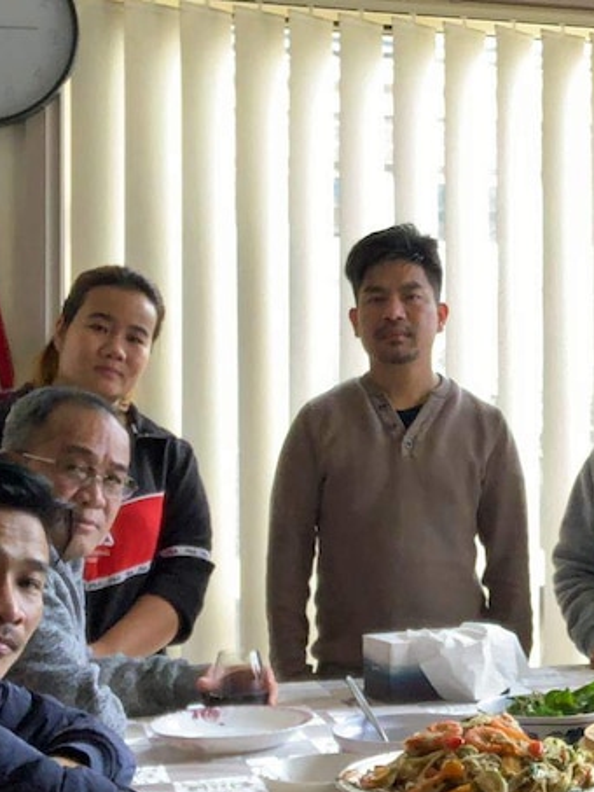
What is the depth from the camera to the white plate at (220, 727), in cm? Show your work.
Edge pixels: (146, 724), (308, 724)
Actual span across the view ≈ 23.6 cm
Span in the image = 308 - 146 = 162 px
Focal length ≈ 1280 px
Distance = focal length × actual span / span in the image = 1280 × 23.6 / 162 = 186.5 cm
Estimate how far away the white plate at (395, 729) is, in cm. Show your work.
Edge pixels: (331, 725), (466, 716)
Actual span across the view ≈ 19.0 cm
Span in the image = √((466 - 331)² + (725 - 716)²) = 135 px
Distance = focal length × actual span / span in the image = 1280 × 19.0 / 135 = 180.1 cm
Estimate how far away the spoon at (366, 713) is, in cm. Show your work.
Edge pixels: (348, 676), (385, 743)
Actual span across the view ≈ 10.8 cm
Span in the image = √((385 - 348)² + (743 - 676)²) = 77 px
Distance = focal length × actual span / span in the image = 1280 × 10.8 / 77 = 179.5 cm
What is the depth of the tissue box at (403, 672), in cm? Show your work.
Edge pixels: (363, 689), (435, 689)
Actual span across the view ≈ 12.0 cm
Span in the image = 435 - 363 = 72 px
Distance = focal length × actual span / span in the image = 1280 × 12.0 / 72 = 213.3 cm
